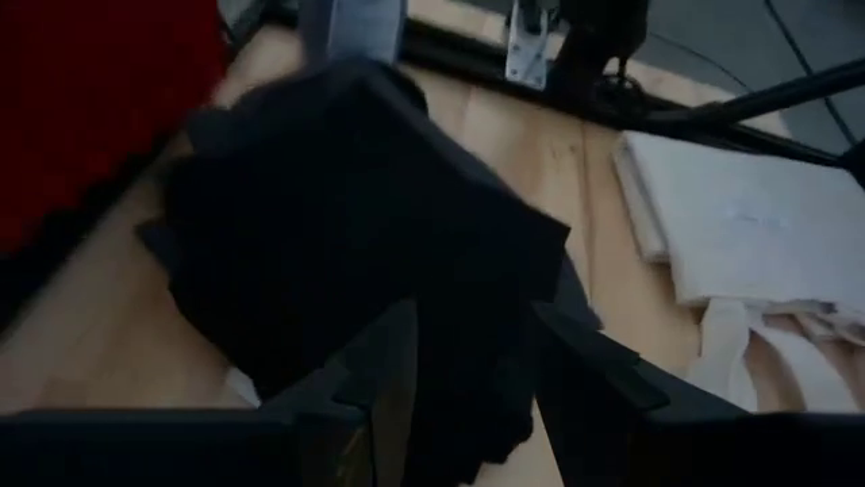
The dark cloth seen at [338, 214] is located 228mm from the end effector's fingertips.
